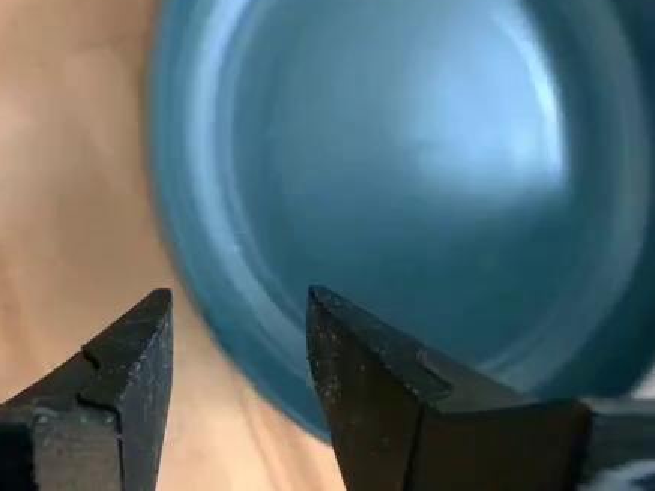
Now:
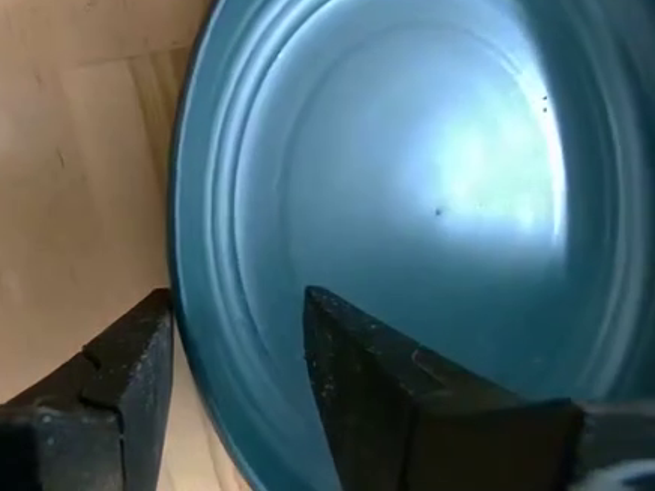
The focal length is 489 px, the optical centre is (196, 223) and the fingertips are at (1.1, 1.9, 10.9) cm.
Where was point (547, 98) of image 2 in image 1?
[527, 24]
